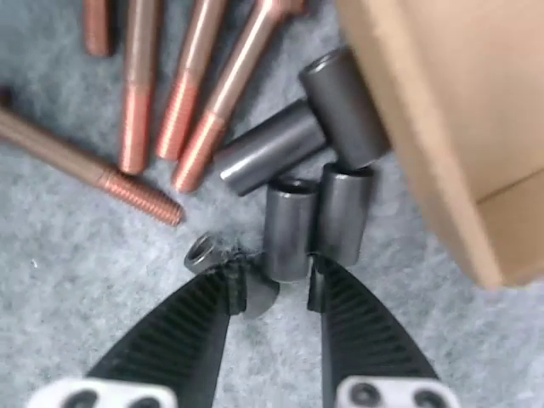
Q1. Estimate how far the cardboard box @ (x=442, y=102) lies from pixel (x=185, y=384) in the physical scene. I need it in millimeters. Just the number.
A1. 115

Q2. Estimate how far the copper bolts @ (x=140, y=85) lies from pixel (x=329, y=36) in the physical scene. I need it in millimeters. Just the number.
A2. 60

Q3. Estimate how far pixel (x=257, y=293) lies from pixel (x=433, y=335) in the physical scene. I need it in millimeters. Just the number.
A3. 82

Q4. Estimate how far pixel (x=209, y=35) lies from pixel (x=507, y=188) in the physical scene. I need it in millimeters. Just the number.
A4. 112

